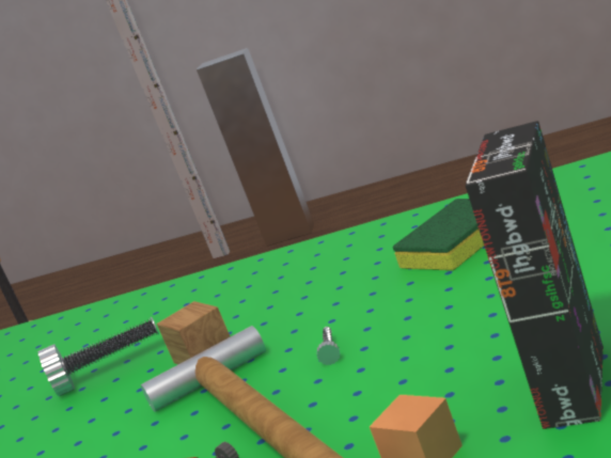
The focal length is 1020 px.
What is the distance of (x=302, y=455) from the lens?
26.63 inches

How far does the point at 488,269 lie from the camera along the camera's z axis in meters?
0.907

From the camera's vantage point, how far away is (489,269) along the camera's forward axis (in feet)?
2.974

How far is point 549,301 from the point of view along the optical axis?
610 mm

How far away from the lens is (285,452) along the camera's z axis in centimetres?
70.0

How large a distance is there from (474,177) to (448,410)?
156 millimetres

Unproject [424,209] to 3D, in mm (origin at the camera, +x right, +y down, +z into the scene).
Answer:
(130, -21, 1115)

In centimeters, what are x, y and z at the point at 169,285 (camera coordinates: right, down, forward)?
(-15.8, 6.6, 118.3)

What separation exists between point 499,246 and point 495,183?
40 millimetres

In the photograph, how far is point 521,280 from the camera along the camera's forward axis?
609mm

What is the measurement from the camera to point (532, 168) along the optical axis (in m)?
0.601

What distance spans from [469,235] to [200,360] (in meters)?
0.273

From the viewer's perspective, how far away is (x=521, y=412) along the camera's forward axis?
67.4cm

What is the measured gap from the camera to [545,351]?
0.624 m

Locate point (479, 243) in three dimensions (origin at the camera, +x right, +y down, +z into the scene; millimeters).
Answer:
(163, 14, 953)
